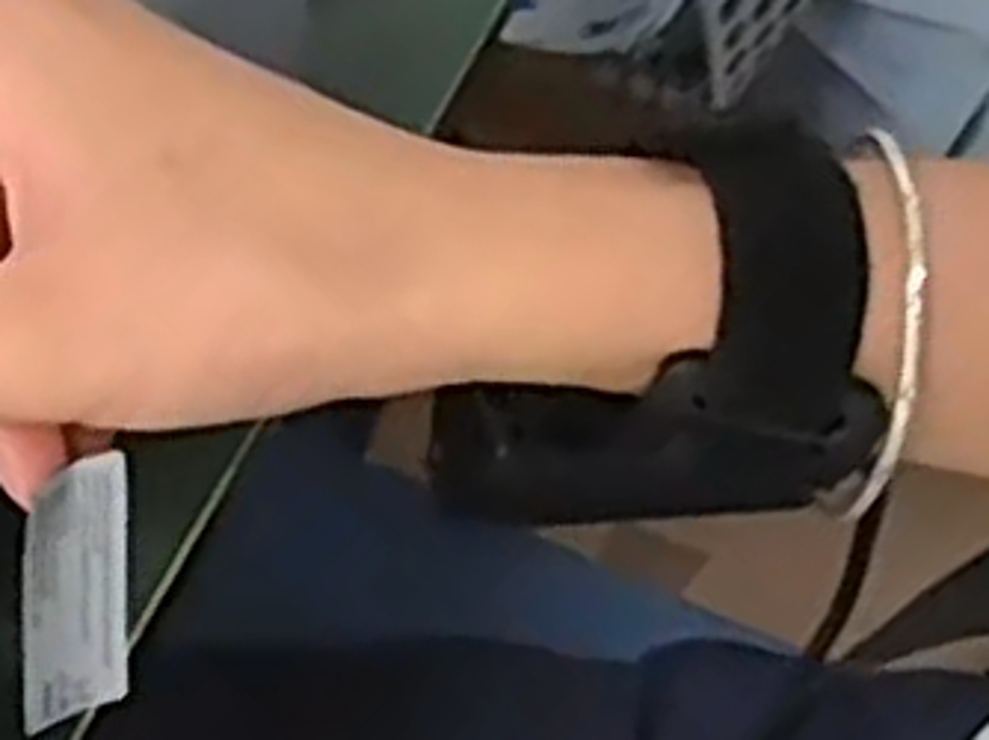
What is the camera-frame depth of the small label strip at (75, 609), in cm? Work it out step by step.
Edge pixels: (73, 462), (75, 717)
True size across the line of sight ≈ 4.1 cm
Size in the image = √((75 - 73)² + (717 - 462)²) = 255 px
Focal length ≈ 1780 px
Distance from the camera = focal length · true size / size in the image = 1780 · 4.1 / 255 = 28.6 cm
